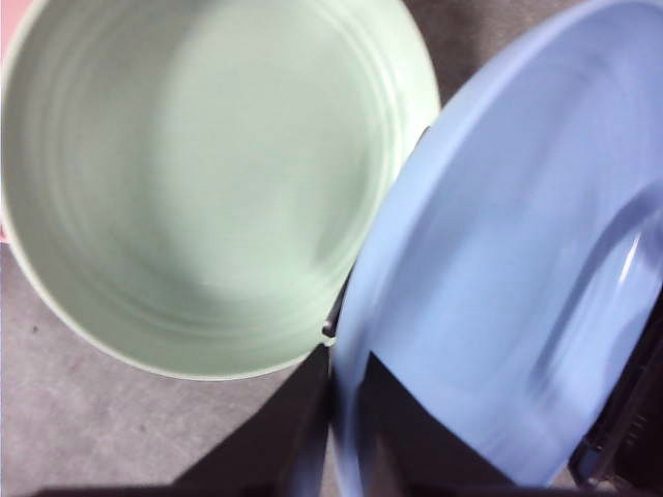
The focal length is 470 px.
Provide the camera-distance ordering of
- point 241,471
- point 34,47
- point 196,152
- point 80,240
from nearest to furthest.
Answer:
point 241,471
point 34,47
point 80,240
point 196,152

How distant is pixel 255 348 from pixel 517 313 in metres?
0.127

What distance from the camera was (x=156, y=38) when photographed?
0.672ft

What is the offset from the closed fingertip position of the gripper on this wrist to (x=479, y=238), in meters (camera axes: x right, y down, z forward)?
(0.042, -0.032, 0.021)

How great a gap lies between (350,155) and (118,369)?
0.693 ft

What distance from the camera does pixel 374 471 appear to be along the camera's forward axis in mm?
89

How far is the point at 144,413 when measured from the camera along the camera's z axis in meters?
0.301

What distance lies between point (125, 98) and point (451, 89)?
176 mm

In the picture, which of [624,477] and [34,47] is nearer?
[34,47]

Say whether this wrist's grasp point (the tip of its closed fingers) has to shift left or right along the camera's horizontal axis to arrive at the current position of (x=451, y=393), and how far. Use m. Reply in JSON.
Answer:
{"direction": "right", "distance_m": 0.039}

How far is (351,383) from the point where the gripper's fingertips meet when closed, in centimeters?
2.3

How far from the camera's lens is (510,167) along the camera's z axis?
13.7 cm

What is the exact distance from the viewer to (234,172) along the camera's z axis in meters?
0.230

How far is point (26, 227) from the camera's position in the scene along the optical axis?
18.4 centimetres

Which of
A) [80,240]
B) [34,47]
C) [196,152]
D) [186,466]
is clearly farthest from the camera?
[186,466]

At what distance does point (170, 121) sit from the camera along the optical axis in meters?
0.218

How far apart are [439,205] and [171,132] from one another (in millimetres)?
148

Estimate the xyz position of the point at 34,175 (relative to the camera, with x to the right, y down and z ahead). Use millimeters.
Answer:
(-123, -29, 188)

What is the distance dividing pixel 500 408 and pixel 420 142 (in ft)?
0.450

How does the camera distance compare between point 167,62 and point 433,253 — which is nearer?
point 433,253

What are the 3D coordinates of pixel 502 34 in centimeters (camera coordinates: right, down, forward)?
(9.4, -12.3, 27.2)

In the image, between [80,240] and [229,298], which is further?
[229,298]

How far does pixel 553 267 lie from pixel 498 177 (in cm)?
6.3

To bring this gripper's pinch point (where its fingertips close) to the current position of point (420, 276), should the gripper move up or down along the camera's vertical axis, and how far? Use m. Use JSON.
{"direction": "up", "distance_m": 0.021}

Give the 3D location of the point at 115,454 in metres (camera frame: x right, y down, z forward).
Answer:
(-0.146, 0.135, 0.305)

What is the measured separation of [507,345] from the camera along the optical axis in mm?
182

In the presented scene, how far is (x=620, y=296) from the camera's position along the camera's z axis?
213mm
